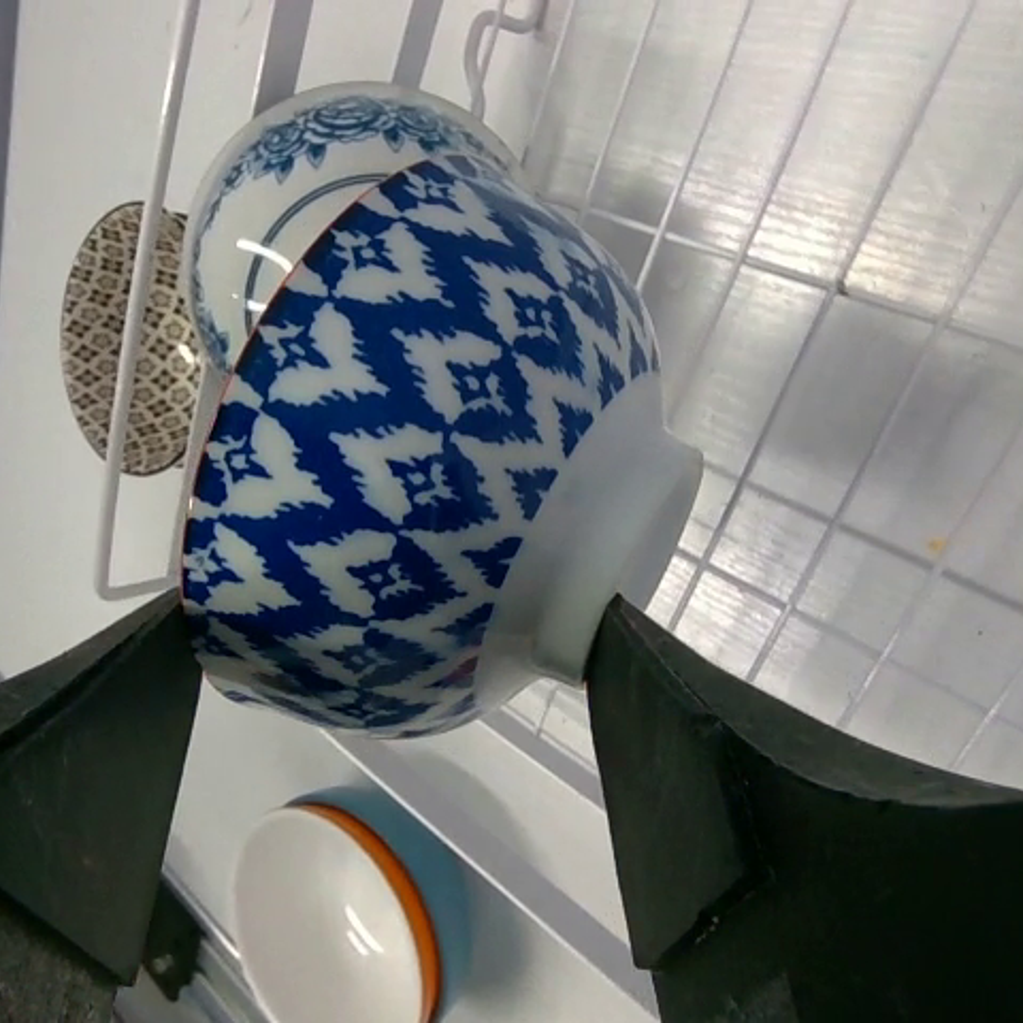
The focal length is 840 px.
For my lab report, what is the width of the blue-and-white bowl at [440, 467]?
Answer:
0.07 metres
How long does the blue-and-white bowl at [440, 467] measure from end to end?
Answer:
0.09 metres
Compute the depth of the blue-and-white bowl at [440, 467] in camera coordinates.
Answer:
0.12 metres
